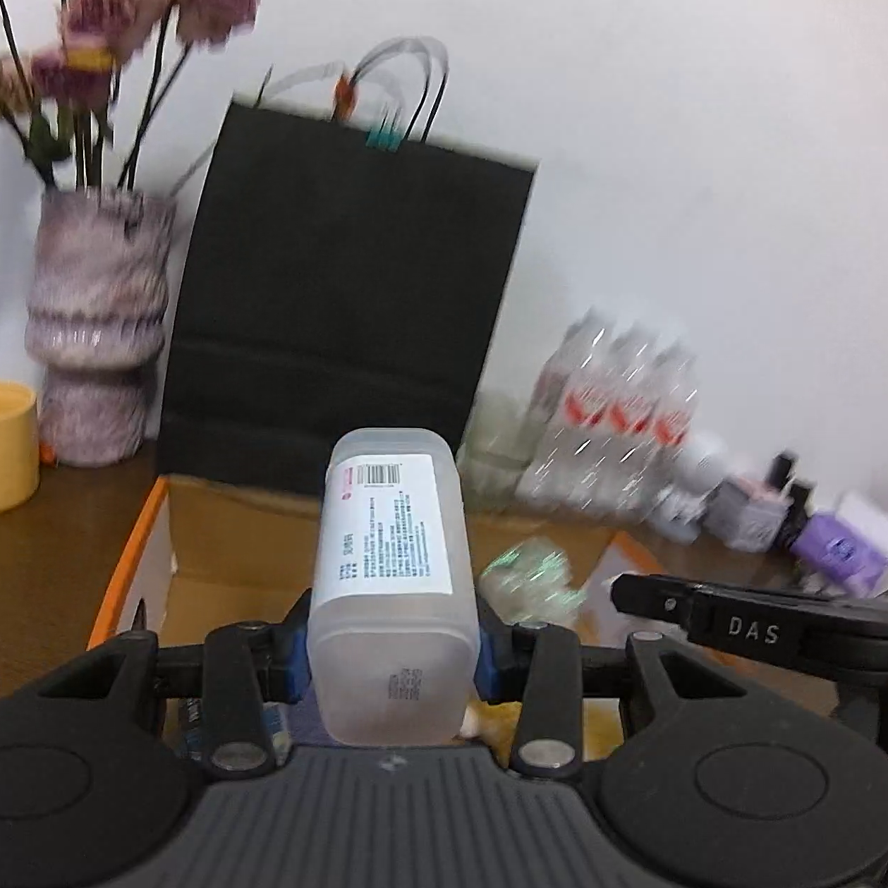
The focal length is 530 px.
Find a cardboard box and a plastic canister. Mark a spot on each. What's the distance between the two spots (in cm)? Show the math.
Cardboard box: at (154, 544), depth ≈ 26.7 cm
Plastic canister: at (394, 600), depth ≈ 11.4 cm
Gap in the image plane ≈ 13.1 cm
Depth gap = 26.7 - 11.4 = 15.3 cm
Total distance = √(gap in the image plane² + depth gap²) = √(13.1² + 15.3²) = 20.1 cm
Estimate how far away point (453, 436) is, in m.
0.448
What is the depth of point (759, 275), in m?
0.540
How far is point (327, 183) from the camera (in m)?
0.360
